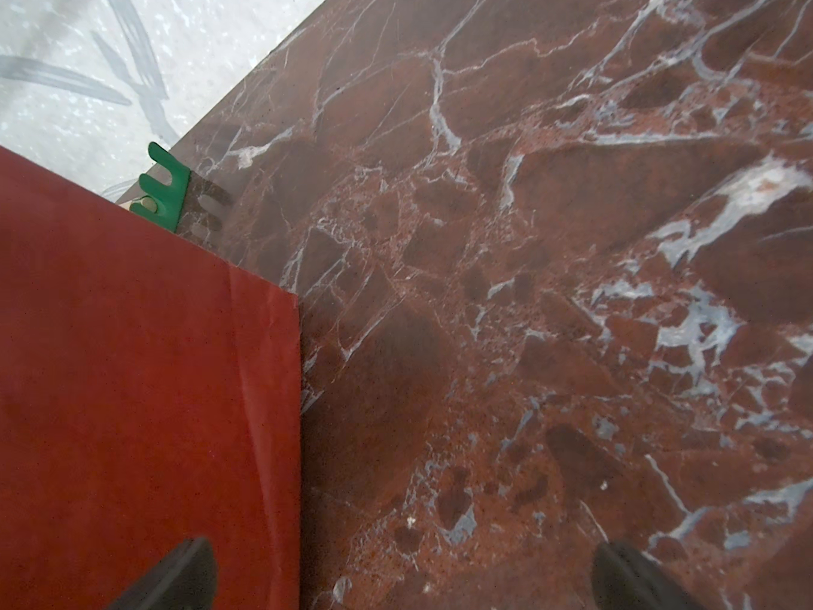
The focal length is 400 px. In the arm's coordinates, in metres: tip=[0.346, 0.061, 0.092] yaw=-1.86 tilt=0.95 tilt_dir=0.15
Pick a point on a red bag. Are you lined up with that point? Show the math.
Red bag: pixel (72, 369)
Going straight down, the gripper lands at: (511, 529)
Gap right in the image ≈ -0.109 m
Gap up in the image ≈ 0.048 m
Image right, in the arm's axes = (cos(yaw), sin(yaw)) = (cos(-1.86), sin(-1.86)) = (-0.285, -0.958)
Image up, in the arm's axes = (-sin(yaw), cos(yaw)) = (0.958, -0.285)
Move = gap right × image right + gap up × image up = -0.109 × (-0.285, -0.958) + 0.048 × (0.958, -0.285) = (0.077, 0.091) m
New position = tip + move = (0.346, 0.061) + (0.077, 0.091) = (0.423, 0.152) m
Length of the move = √(0.077² + 0.091²) = 0.119 m
Lined up (within 0.02 m)? 0.119 ≥ 0.02, so no
